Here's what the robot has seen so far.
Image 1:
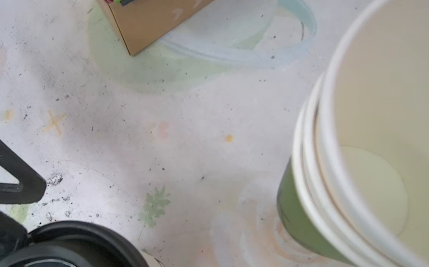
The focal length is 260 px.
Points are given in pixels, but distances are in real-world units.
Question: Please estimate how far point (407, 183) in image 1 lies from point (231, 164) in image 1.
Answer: Straight line: 10.4 cm.

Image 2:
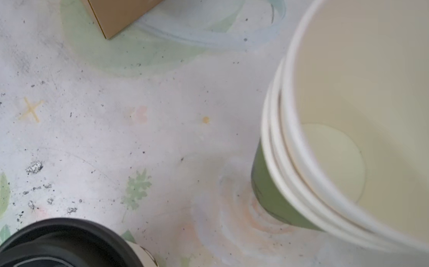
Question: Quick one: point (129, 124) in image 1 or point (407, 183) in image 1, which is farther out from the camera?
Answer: Point (129, 124) in image 1 is more distant.

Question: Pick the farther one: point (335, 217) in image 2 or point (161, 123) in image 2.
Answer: Point (161, 123) in image 2 lies farther out.

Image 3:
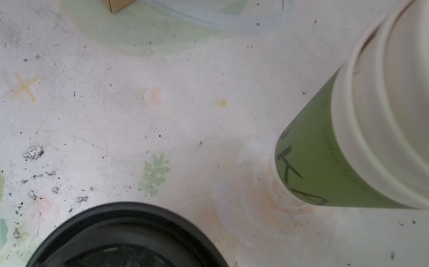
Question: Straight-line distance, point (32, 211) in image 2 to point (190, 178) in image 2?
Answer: Just about 15.2 cm.

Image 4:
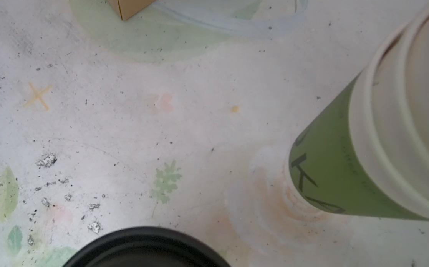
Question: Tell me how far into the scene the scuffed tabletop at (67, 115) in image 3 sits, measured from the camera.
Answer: Estimated at 20.9 cm.

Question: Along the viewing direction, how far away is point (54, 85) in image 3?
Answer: It's about 21.5 cm away.

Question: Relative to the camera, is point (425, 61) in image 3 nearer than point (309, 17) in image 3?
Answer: Yes.

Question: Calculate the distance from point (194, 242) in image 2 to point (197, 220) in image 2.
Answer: The distance is about 1.7 cm.

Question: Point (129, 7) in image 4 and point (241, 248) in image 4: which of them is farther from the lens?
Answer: Point (129, 7) in image 4 is further.

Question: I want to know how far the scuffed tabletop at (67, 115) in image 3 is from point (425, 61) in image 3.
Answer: Somewhere around 21.8 cm.

